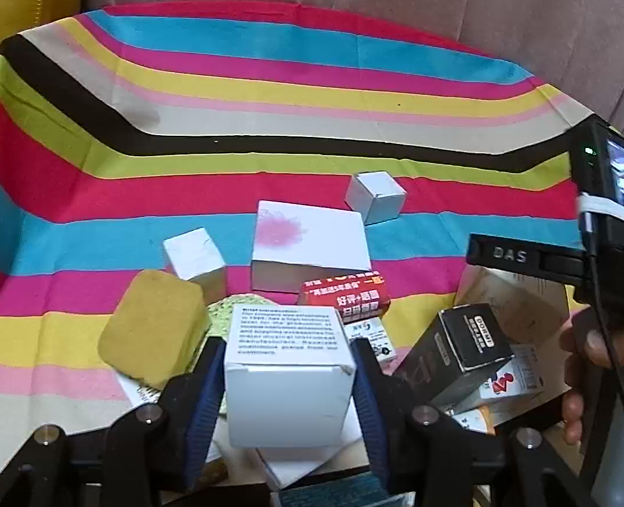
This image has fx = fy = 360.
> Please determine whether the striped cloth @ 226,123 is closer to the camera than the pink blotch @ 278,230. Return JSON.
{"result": false}
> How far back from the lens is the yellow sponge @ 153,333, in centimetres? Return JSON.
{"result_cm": 18.3}
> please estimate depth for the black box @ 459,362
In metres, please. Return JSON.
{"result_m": 0.166}
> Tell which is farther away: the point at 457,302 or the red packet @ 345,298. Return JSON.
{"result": "point at 457,302"}
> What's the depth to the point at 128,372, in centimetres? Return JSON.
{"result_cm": 16.9}
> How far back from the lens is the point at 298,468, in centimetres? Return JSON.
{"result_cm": 15.5}
